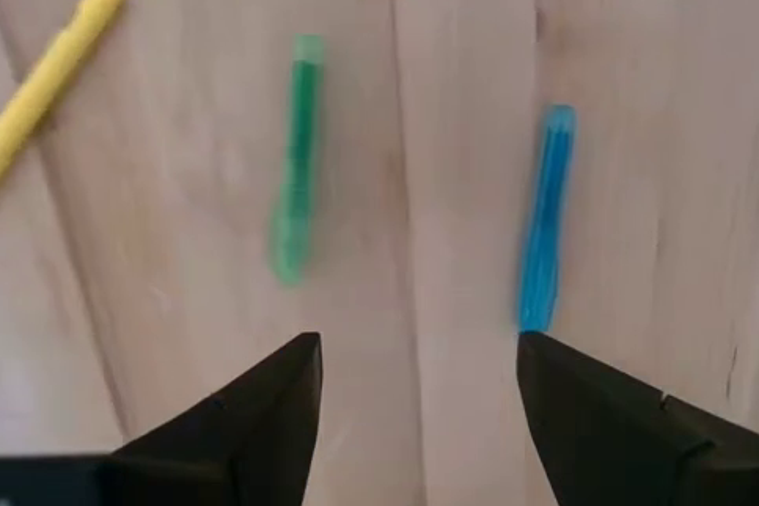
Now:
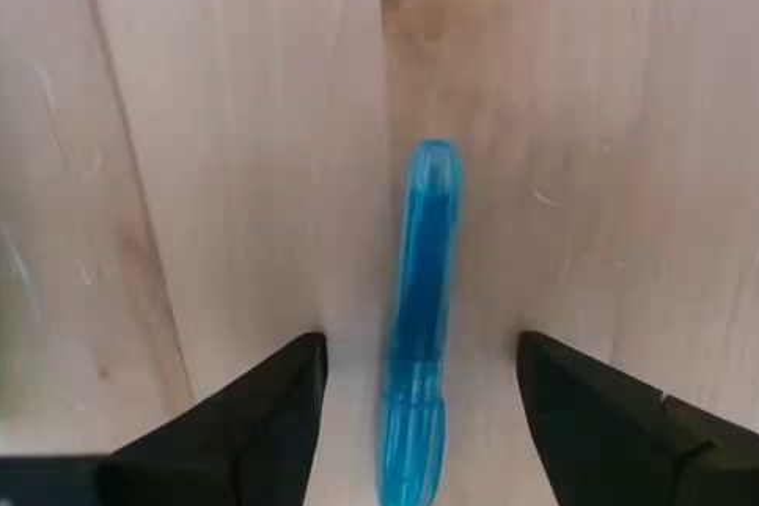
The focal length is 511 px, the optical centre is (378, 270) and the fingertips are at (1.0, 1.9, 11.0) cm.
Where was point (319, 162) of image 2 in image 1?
[498, 117]
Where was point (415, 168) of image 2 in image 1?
[551, 118]
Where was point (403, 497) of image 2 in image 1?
[535, 301]
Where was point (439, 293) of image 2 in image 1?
[561, 185]
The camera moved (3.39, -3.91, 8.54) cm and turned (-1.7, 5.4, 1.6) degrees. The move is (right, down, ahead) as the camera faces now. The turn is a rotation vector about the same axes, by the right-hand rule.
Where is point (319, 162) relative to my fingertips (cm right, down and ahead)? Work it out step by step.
In image 1: (498, 117)
Lens distortion: small
Corrected for the turn = (498, 117) rotated by (1.7, -5.4, -1.6) degrees = (445, 100)
Disparity in x = 445 - 319 = 126 px
Pixels from centre = 445 - 378 = 67 px
Depth = (focal length · move right - pixels from centre · move ahead) / disparity = (511 · 3.39 - 67 · 8.54) / 126 = (1732.29 - 572.18) / 126 = 1160.11 / 126 = 9.2 cm
Right of the camera = (x - centre x) · depth / focal length = (319 - 378) · 9.2 / 511 = -1.1 cm
Down from the camera = (y - centre y) · depth / focal length = (162 - 270) · 9.2 / 511 = -1.9 cm
Offset = (right, down, depth) - fingertips = (-1.1, -1.9, 9.2) - (1.0, 1.9, 11.0) = (-2.1, -3.8, -1.8) cm
Between the fingers? no
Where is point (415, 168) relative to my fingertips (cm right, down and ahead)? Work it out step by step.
In image 1: (551, 118)
Lens distortion: small
Corrected for the turn = (551, 118) rotated by (1.7, -5.4, -1.6) degrees = (496, 102)
Disparity in x = 496 - 415 = 81 px
Pixels from centre = 496 - 378 = 118 px
Depth = (focal length · move right - pixels from centre · move ahead) / disparity = (511 · 3.39 - 118 · 8.54) / 81 = (1732.29 - 1007.72) / 81 = 724.57 / 81 = 8.9 cm
Right of the camera = (x - centre x) · depth / focal length = (415 - 378) · 8.9 / 511 = 0.6 cm
Down from the camera = (y - centre y) · depth / focal length = (168 - 270) · 8.9 / 511 = -1.8 cm
Offset = (right, down, depth) - fingertips = (0.6, -1.8, 8.9) - (1.0, 1.9, 11.0) = (-0.4, -3.7, -2.1) cm
Between the fingers? no
